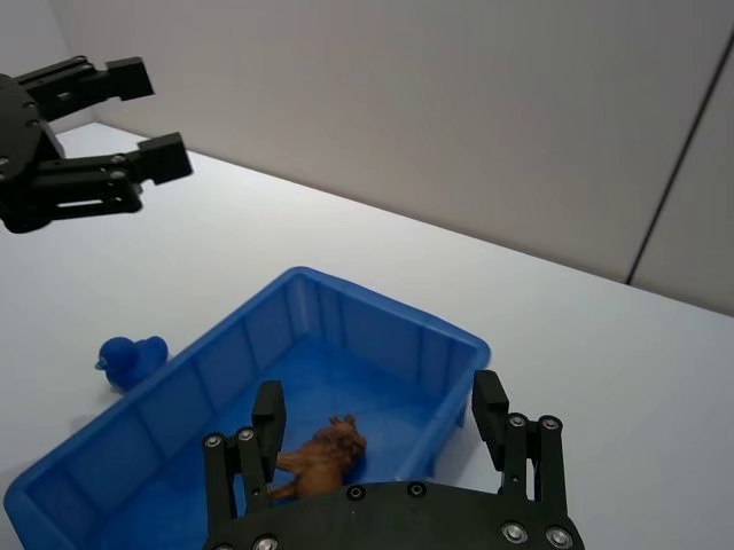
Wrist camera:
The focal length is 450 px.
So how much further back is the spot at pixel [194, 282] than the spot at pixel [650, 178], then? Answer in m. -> 0.083 m
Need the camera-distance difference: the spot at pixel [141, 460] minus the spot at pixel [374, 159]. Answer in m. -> -0.271 m
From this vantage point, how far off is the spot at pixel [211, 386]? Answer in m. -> 0.334 m
